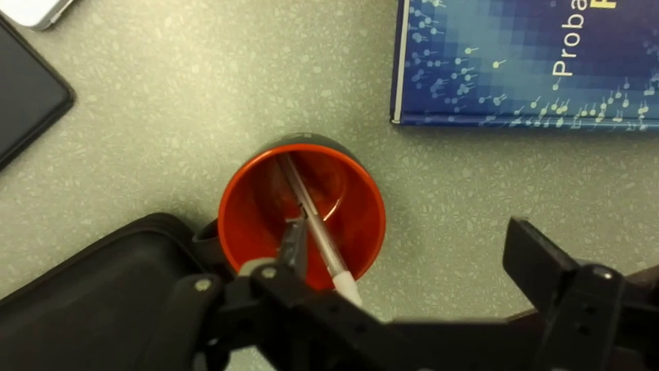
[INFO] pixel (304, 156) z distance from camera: 26.5 cm.
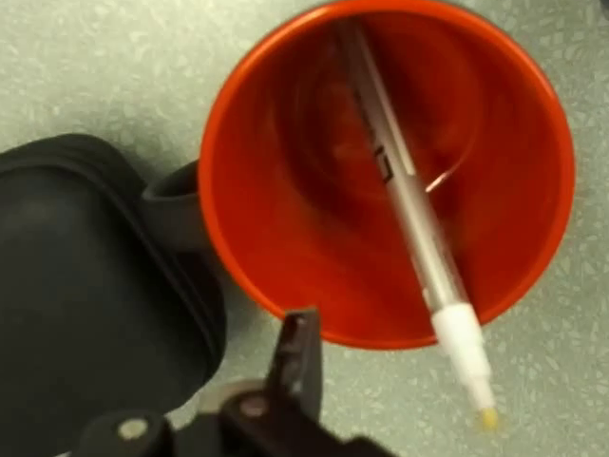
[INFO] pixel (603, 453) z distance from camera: 28.6 cm.
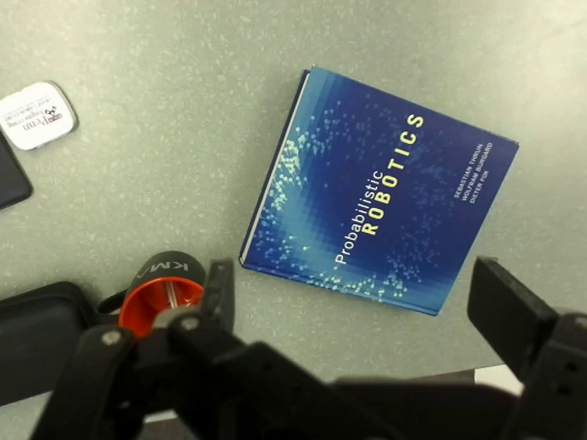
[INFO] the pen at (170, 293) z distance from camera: 44.2 cm.
